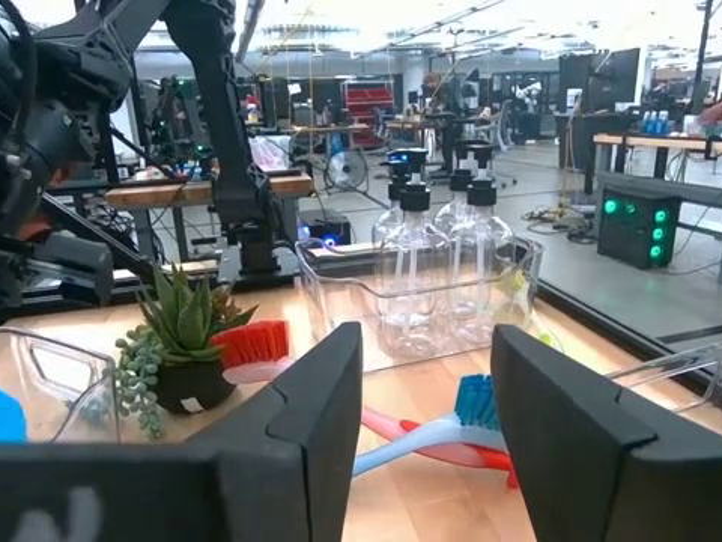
how far away is the spot at pixel 644,146 from the camera in this shot
(in meters) Just the number. -> 3.26
Range to the spot at pixel 495,71? (in meters) Just the number. -> 4.92
Could you figure out which of the spot at pixel 521,158 and the spot at pixel 300,434 is farther away? -> spot at pixel 521,158
